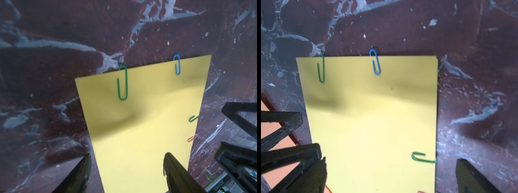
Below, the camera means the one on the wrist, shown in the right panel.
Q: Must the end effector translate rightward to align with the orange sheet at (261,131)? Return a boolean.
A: false
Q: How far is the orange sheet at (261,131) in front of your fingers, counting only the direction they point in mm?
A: 117 millimeters
